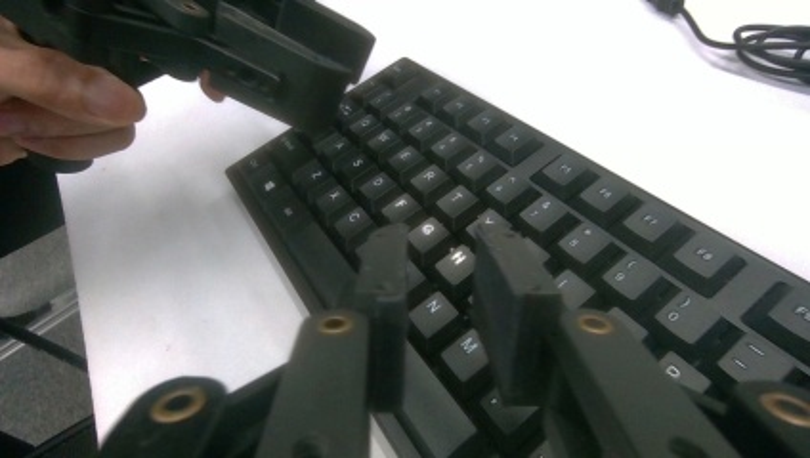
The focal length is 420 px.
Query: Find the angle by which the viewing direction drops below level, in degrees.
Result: about 50 deg
